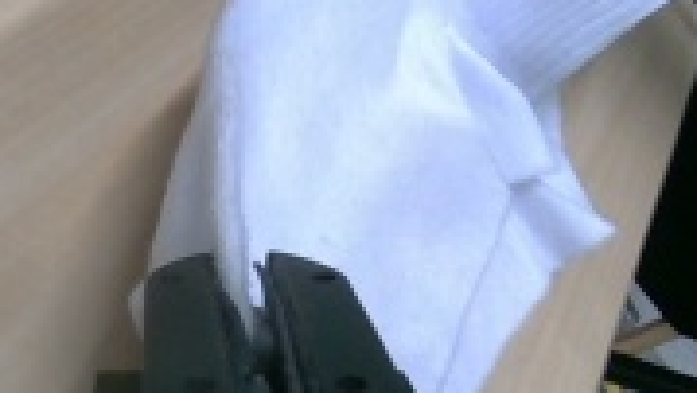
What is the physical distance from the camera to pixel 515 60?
24.2cm

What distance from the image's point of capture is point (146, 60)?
170mm

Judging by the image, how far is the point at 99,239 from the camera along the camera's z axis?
145 mm

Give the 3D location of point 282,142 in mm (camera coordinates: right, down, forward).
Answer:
(-13, -11, 169)

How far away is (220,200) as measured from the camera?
0.433ft

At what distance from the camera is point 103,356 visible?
0.448ft

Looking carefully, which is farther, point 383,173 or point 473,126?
point 473,126

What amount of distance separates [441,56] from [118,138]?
9.7cm

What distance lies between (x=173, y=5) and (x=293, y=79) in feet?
0.104

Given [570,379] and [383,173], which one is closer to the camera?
[383,173]

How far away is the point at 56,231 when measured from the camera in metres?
0.139

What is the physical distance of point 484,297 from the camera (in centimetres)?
20.8

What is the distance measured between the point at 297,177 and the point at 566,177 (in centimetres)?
10.0

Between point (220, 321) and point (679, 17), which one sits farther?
point (679, 17)

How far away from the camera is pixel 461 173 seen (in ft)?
0.703

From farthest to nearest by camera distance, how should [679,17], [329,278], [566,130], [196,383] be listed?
[679,17] > [566,130] > [329,278] > [196,383]

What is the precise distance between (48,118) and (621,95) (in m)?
0.248

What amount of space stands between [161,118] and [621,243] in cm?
17.8

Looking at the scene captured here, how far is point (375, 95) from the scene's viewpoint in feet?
0.654

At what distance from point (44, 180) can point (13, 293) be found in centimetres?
2.2

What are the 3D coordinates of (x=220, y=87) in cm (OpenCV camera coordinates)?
(-2.3, -1.9, 15.1)

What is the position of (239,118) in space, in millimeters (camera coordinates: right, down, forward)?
(-20, -14, 155)

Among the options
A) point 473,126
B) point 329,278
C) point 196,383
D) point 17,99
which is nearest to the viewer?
point 196,383
